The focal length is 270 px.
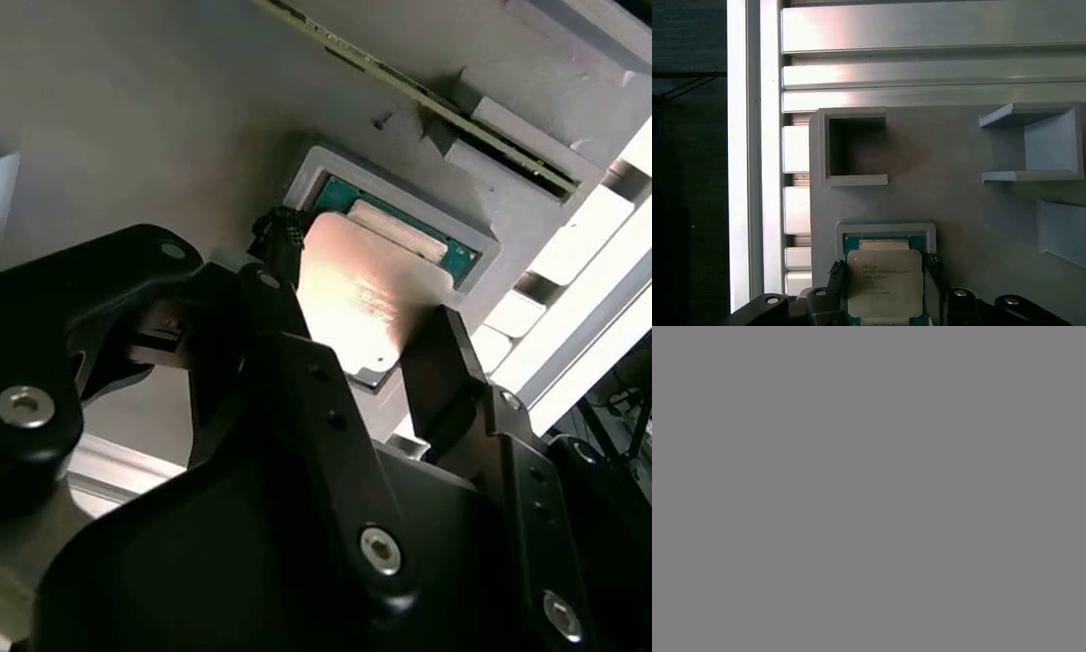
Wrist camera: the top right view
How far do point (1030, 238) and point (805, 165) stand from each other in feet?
0.491

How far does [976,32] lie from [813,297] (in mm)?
182

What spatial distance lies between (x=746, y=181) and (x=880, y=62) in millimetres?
119

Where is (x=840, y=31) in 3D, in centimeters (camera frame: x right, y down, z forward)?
(-1.9, -9.0, 17.8)

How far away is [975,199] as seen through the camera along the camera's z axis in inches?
6.57

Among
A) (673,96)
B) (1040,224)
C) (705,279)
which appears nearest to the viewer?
(1040,224)

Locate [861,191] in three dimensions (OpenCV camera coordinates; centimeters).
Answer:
(-0.4, 1.6, 16.9)

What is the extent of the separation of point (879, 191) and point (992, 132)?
80mm

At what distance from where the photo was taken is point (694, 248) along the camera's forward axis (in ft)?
3.363

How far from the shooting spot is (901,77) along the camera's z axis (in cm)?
17.7

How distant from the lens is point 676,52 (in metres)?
1.064

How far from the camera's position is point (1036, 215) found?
0.543ft

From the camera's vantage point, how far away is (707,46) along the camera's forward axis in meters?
1.057

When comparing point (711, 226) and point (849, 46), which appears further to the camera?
point (711, 226)

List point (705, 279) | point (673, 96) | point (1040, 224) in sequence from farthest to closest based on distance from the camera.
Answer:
1. point (705, 279)
2. point (673, 96)
3. point (1040, 224)

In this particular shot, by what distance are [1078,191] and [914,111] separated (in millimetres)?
113

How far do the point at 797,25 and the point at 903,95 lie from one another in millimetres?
85

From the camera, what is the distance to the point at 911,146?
0.169m

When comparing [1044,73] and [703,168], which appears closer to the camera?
[1044,73]

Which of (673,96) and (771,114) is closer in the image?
(771,114)

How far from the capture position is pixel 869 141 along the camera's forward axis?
17.1 cm

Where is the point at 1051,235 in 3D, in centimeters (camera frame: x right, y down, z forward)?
(10.8, 4.0, 15.6)

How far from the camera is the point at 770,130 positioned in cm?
17.8
